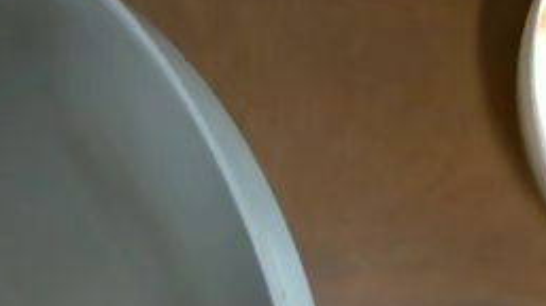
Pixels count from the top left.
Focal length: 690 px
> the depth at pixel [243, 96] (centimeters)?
27.0
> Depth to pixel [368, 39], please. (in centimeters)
29.5
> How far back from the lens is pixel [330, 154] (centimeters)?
27.9
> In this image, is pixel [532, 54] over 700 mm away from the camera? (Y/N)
N.
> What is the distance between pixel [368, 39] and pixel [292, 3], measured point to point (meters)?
0.036
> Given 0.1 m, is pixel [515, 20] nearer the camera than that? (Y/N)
N.
